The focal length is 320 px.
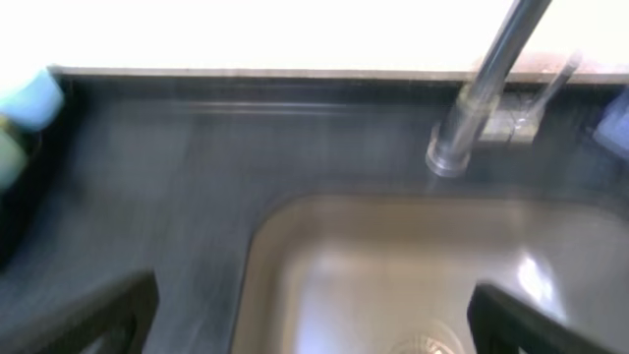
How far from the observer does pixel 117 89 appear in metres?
0.416

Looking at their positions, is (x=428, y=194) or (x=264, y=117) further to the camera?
(x=264, y=117)

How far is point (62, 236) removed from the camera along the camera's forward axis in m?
0.349

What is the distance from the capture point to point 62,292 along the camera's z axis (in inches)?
12.61

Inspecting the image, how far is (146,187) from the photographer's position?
1.228 feet

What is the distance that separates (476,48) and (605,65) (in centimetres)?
15.8

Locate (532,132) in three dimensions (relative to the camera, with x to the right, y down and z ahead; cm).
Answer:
(22.0, -4.8, 32.0)

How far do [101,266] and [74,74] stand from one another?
241 millimetres

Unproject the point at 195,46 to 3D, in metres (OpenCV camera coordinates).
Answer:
(-0.143, -0.162, 0.390)

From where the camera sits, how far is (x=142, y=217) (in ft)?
1.168

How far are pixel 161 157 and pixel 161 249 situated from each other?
117 mm

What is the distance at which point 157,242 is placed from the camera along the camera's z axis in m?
0.341

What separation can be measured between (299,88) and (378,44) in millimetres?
109

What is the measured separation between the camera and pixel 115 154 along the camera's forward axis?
0.399m

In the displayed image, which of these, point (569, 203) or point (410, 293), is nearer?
point (410, 293)

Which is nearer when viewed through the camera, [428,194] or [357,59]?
[428,194]

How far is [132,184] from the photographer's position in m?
0.377

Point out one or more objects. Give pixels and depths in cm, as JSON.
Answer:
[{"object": "faucet", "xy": [482, 89], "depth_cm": 29.2}]
